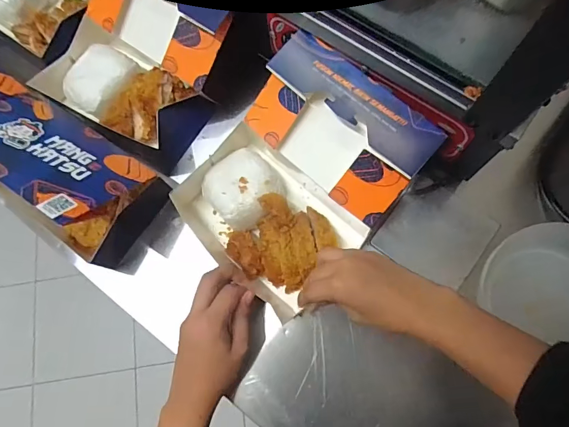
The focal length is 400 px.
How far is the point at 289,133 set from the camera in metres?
0.40

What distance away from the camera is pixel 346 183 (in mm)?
376

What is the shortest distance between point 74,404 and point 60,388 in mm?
69

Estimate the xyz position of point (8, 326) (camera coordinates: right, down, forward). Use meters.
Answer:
(-0.850, 0.349, 1.257)

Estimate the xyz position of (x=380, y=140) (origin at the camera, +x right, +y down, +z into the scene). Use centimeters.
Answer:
(8.7, -6.6, 35.5)

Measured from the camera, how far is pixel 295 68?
376mm

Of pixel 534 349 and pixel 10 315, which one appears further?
pixel 10 315

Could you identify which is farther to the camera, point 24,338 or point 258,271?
point 24,338

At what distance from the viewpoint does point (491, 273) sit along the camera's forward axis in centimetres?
40.6

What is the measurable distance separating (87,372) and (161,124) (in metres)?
1.18

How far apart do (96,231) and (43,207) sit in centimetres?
9.3

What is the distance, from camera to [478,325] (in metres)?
0.29

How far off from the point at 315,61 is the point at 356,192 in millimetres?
129

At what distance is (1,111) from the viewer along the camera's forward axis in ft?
1.34

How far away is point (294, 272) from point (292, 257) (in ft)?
0.05

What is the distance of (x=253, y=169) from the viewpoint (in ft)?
1.36

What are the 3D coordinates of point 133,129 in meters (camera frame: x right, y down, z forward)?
(-0.171, -0.096, 0.458)

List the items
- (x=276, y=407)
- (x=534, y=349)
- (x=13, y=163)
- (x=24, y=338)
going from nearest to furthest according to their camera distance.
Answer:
1. (x=534, y=349)
2. (x=13, y=163)
3. (x=276, y=407)
4. (x=24, y=338)

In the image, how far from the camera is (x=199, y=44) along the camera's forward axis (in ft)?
1.38

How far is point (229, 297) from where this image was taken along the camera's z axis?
1.169ft

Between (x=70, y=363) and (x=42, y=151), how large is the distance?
1163 millimetres

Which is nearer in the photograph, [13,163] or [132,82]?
[13,163]

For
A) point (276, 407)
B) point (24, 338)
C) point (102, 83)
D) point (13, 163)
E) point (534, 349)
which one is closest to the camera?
point (534, 349)
